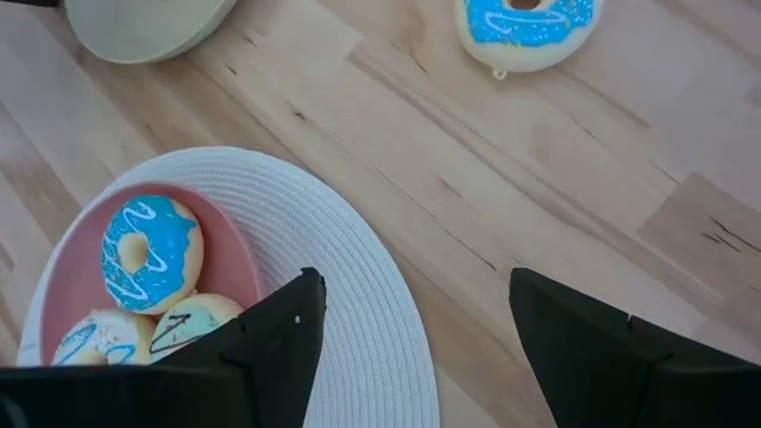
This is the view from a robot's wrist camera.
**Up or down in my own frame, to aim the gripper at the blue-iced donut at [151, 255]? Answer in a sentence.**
For pointing at the blue-iced donut at [151, 255], the required vertical shift in the tool frame is down.

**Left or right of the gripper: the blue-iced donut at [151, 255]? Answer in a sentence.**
With the gripper as reference, the blue-iced donut at [151, 255] sits to the left.

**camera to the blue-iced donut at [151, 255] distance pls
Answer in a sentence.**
From the viewpoint of this photo, the blue-iced donut at [151, 255] is 256 mm away.

